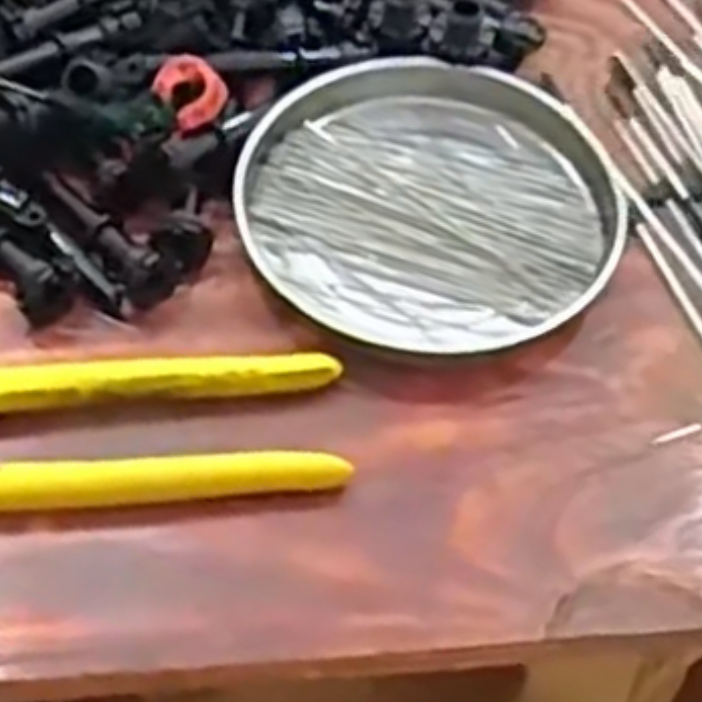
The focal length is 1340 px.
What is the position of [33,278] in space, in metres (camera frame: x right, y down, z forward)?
(-0.103, -0.024, 0.441)

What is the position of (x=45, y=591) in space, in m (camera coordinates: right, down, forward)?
(-0.090, 0.071, 0.402)

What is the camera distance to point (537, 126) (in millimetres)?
510

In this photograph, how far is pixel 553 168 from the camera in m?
0.505

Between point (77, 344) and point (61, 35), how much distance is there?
0.123 meters

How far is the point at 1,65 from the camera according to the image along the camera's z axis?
48.2cm

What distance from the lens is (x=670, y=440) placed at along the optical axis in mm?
434

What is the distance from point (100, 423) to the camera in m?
0.433

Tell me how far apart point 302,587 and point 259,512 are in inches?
1.20

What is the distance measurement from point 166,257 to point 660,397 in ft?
0.560

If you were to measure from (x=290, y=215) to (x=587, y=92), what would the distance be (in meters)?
0.138

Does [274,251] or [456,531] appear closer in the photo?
[456,531]

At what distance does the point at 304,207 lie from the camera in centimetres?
48.3

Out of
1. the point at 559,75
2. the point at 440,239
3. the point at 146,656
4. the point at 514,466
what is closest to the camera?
the point at 146,656

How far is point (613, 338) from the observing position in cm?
45.9

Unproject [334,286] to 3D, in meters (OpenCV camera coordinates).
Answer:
(-0.006, -0.023, 0.466)

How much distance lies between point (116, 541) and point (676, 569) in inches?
6.73

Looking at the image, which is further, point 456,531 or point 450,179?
point 450,179

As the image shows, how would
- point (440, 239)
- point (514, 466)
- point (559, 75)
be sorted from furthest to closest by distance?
point (559, 75)
point (440, 239)
point (514, 466)

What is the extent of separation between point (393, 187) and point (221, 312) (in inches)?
3.13

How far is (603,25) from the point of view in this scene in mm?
553

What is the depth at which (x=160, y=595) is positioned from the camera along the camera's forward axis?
402 mm

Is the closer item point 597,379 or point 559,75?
point 597,379
